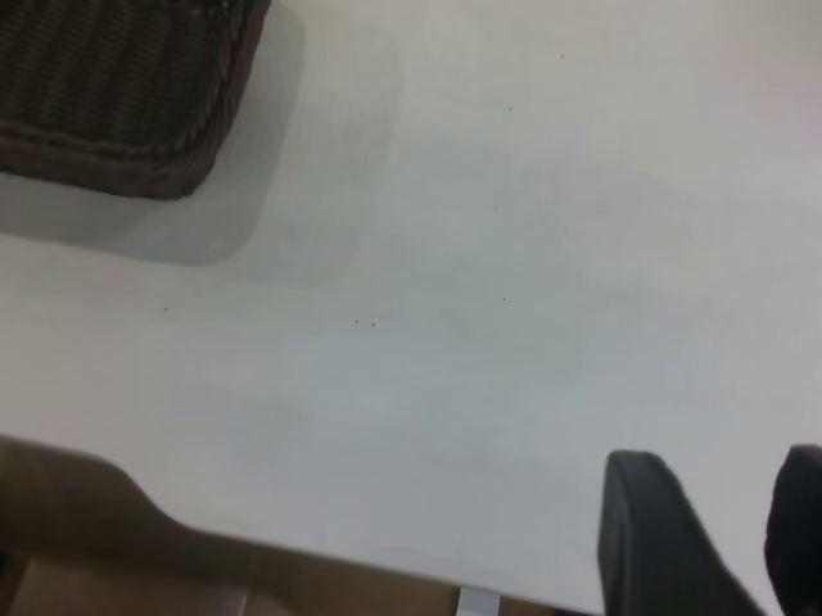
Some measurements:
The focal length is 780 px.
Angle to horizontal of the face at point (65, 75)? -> about 1°
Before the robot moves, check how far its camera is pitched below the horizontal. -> about 67°
